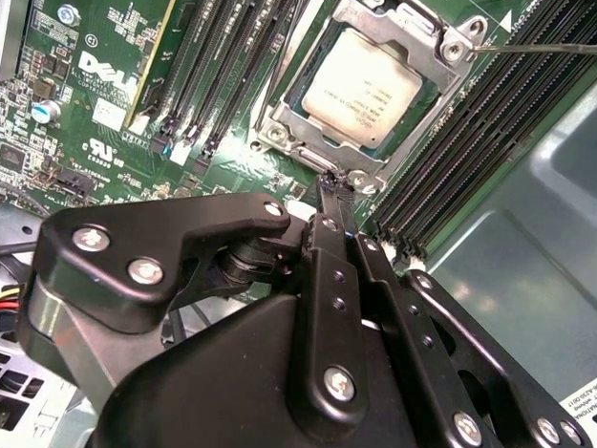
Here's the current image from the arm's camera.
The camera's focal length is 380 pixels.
Q1. I'd like the distance from the camera to point <351, 431>. Report lengths in cm.
A1. 6.0 centimeters

Q2. In this picture, how far from the camera is point <406, 179>? Report lengths in cm.
A2. 19.3 centimeters

Q3. Out of point <339, 110> and point <458, 250>, which one is the farther away?
A3. Point <458, 250>

